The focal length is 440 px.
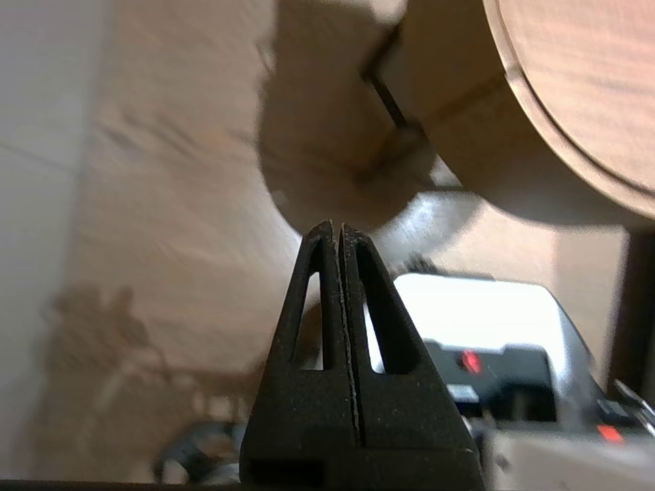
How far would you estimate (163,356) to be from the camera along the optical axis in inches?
34.90

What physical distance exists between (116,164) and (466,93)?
712 millimetres

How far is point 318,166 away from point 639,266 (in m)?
0.757

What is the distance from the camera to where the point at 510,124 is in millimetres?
376

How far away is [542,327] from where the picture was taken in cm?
72.7

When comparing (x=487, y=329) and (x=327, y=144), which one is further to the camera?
(x=327, y=144)

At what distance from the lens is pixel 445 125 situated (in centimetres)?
45.2

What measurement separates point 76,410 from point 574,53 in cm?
98.6

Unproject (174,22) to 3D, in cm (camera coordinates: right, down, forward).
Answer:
(-31.1, -45.2, 88.2)

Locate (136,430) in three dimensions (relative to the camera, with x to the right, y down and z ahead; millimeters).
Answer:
(-391, 380, 881)

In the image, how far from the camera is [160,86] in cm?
87.6

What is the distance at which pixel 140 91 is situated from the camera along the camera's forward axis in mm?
869

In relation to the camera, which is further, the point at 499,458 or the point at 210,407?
the point at 210,407

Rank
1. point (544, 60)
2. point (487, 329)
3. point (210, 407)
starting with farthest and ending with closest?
point (210, 407) → point (487, 329) → point (544, 60)

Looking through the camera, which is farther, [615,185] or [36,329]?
[36,329]

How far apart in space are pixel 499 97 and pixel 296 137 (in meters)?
0.601

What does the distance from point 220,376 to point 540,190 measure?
71.6cm

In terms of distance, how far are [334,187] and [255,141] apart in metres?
0.189

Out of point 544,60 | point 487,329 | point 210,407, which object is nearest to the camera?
point 544,60

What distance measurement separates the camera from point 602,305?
1.053 meters

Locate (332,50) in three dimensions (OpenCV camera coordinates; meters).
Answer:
(0.009, -0.411, 0.940)

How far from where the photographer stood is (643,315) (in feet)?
3.304

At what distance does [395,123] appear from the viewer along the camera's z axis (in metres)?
0.960
